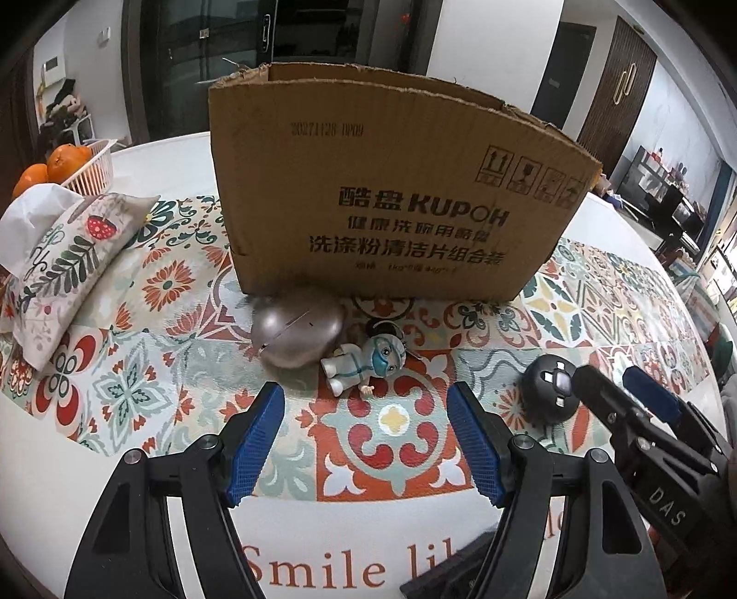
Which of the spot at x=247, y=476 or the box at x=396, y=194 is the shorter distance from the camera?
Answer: The spot at x=247, y=476.
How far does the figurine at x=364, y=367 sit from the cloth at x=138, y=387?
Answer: 15.9 centimeters.
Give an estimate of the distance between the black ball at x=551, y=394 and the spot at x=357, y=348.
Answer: 13.6 centimeters.
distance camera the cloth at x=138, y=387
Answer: 14.5 centimeters.
